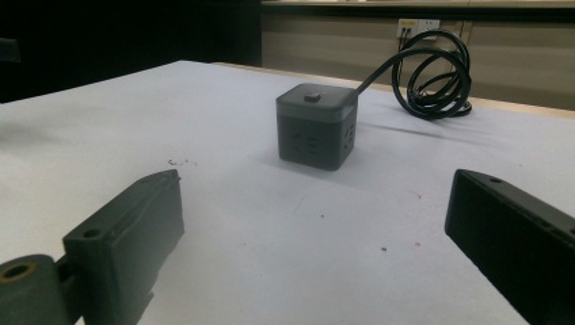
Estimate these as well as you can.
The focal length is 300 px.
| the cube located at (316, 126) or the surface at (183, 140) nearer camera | The cube located at (316, 126) |
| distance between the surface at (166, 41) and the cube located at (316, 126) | 90.0cm |
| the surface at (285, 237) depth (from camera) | 19.0cm |
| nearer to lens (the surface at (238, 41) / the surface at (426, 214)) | The surface at (426, 214) |
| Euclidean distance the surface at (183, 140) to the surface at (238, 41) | 106.2cm |
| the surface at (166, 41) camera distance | 94.9cm |
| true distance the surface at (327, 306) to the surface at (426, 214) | 10.1cm |
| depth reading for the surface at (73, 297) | 5.9cm |
